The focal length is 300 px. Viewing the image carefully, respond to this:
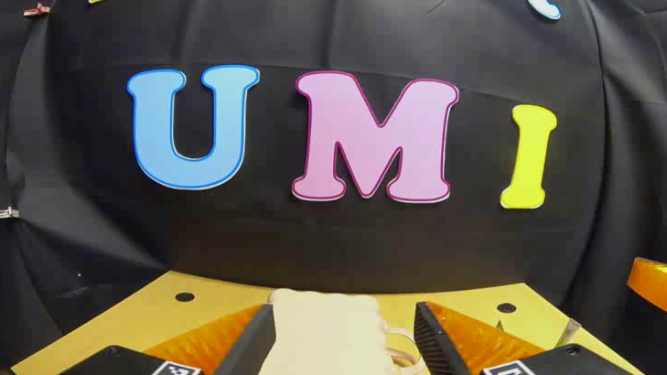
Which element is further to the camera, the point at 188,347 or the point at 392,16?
the point at 392,16

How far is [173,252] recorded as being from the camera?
73.2 cm

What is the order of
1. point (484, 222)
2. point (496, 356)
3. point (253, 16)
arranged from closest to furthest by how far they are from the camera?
point (496, 356), point (253, 16), point (484, 222)

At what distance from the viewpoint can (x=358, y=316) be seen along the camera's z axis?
436 millimetres

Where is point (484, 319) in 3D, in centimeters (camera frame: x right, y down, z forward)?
(36.4, 37.5, 58.3)

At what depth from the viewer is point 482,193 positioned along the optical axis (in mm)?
638

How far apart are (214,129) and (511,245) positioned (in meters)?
0.81

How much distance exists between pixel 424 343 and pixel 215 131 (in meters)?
0.60

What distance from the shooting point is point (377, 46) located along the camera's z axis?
0.57m

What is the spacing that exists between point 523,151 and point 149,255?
109.5cm

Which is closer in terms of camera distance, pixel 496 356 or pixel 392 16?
pixel 496 356

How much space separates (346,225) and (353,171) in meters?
0.15

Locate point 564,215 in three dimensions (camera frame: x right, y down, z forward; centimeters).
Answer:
(66.8, 10.4, 65.4)

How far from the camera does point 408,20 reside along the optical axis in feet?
1.84

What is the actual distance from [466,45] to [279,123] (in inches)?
19.37

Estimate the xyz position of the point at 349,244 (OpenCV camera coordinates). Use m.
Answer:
(0.039, 0.156, 0.690)

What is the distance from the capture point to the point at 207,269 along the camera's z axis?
752 millimetres

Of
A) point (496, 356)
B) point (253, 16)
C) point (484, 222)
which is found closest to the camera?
point (496, 356)

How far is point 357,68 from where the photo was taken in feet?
1.90

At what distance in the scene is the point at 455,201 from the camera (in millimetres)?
646

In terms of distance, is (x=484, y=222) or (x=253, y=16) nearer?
(x=253, y=16)

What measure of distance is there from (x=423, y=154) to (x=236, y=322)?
57.0cm

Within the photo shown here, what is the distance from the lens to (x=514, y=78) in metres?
0.58
